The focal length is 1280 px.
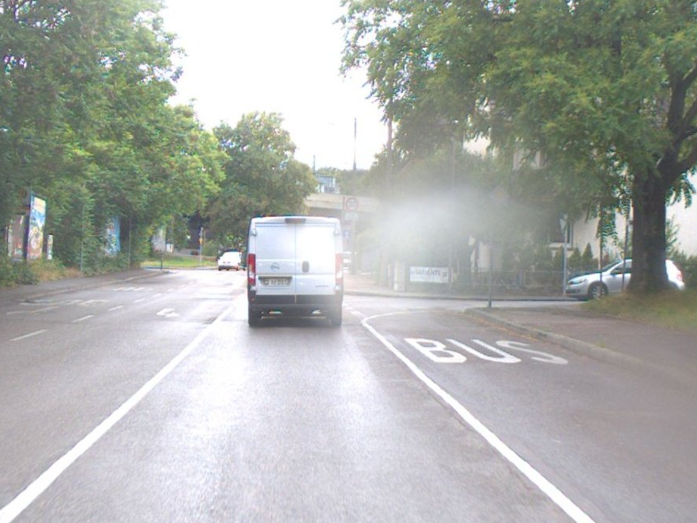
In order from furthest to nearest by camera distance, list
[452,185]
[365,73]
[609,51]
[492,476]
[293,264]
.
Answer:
[452,185] → [365,73] → [609,51] → [293,264] → [492,476]

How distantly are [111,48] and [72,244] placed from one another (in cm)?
2636

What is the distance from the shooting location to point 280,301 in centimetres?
2620

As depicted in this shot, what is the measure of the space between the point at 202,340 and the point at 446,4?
527 inches

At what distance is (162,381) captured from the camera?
607 inches

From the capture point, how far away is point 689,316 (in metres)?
27.2

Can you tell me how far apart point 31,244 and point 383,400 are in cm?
3957

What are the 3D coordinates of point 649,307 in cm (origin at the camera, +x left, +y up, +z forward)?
(-722, -105, 3086)

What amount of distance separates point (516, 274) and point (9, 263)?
18.9 m

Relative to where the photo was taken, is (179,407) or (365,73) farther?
(365,73)

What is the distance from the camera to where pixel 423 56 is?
34.1 meters

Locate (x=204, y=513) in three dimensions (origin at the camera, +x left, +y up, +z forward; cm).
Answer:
(86, -143, 759)

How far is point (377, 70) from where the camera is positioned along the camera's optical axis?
1348 inches

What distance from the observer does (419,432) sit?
11.2m

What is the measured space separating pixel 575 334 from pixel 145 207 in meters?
53.5

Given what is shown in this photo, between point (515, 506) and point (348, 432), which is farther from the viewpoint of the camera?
point (348, 432)

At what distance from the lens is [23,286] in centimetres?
4414

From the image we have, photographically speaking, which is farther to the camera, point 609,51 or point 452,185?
point 452,185

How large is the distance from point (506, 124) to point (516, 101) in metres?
1.24

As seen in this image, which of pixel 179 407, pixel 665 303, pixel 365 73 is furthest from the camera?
pixel 365 73

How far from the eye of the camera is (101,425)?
11188 millimetres

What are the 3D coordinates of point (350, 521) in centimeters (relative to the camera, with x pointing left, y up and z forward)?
(-1, -144, 743)

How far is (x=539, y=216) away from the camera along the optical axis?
113 ft
